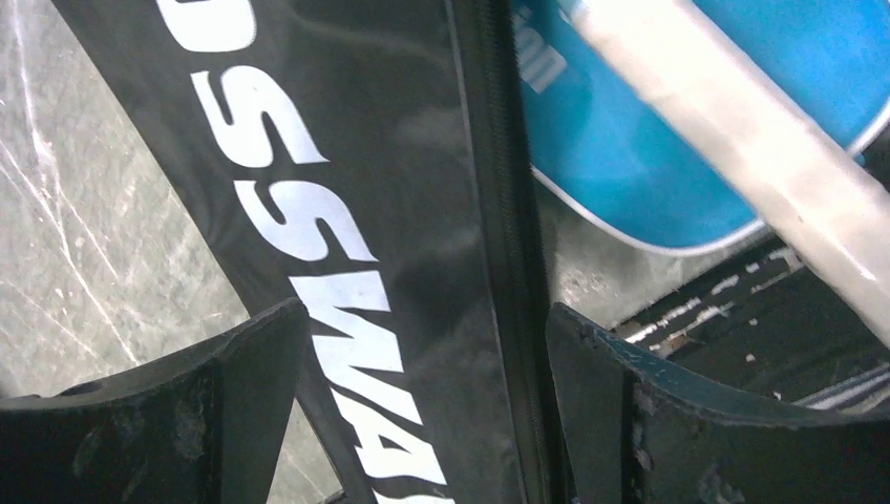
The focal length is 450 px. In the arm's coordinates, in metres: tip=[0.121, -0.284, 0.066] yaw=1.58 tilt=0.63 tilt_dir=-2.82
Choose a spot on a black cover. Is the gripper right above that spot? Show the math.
Black cover: at (351, 181)
Spot straight below the gripper: (437, 288)
Gap right in the picture ~ -0.032 m
Gap up in the picture ~ 0.037 m
Picture right, in the arm's axes = (cos(yaw), sin(yaw)) = (cos(1.58), sin(1.58)) = (-0.009, 1.000)
Picture up, in the arm's axes = (-sin(yaw), cos(yaw)) = (-1.000, -0.009)
Move = gap right * picture right + gap up * picture up = -0.032 * (-0.009, 1.000) + 0.037 * (-1.000, -0.009) = (-0.037, -0.032) m
Goal = tip + move = (0.121, -0.284) + (-0.037, -0.032) = (0.084, -0.316) m
Distance to move = sqrt((-0.037)**2 + (-0.032)**2) = 0.049 m
Lined up (within 0.02 m)? 0.049 >= 0.02, so no
